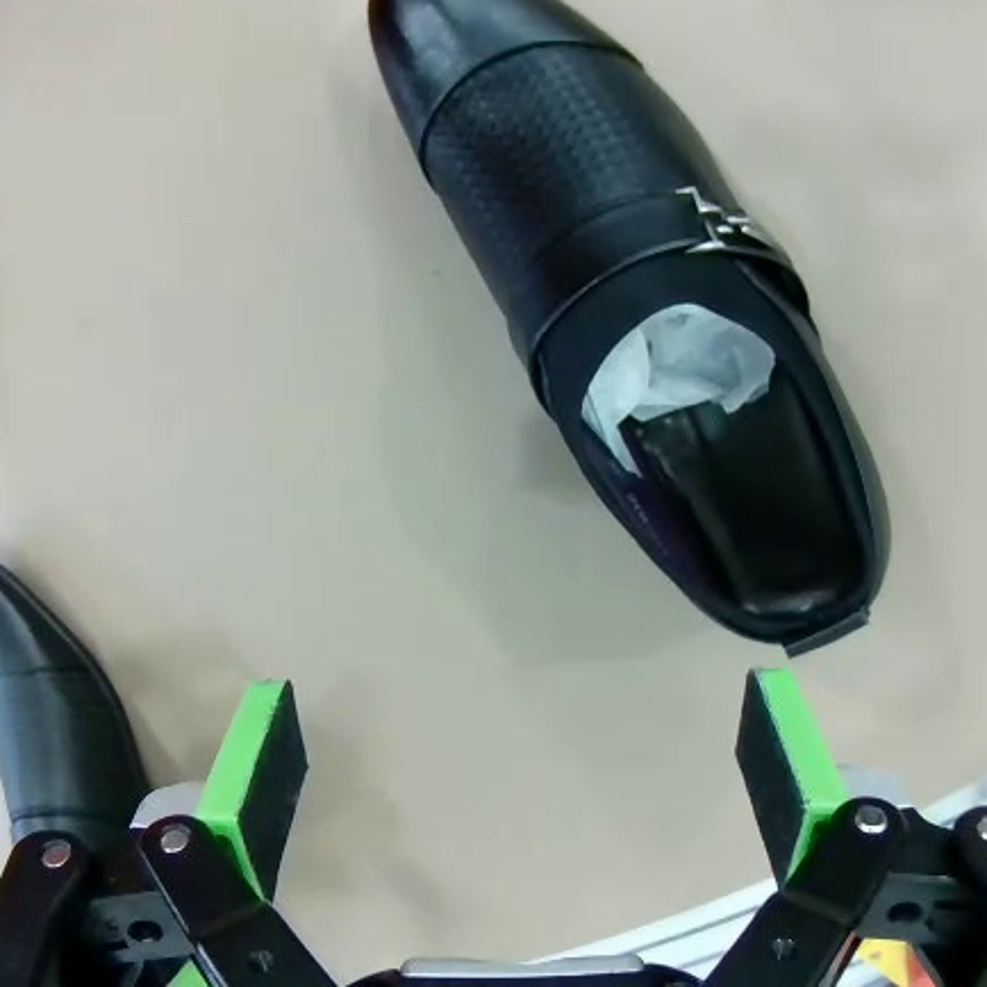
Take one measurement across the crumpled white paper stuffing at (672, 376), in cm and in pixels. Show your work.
True size ≈ 5.2 cm
Edges: (591, 428), (747, 330)
Size in the image = √((747 - 591)² + (428 - 330)²) = 184 px
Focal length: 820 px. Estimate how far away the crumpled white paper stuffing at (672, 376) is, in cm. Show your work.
Depth = focal length · true size / size in the image = 820 · 5.2 / 184 = 23.2 cm
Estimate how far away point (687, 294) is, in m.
0.205
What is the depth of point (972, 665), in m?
0.293
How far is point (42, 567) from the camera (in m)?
0.385
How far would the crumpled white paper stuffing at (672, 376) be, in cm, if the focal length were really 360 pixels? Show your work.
Depth = focal length · true size / size in the image = 360 · 5.2 / 184 = 10.2 cm
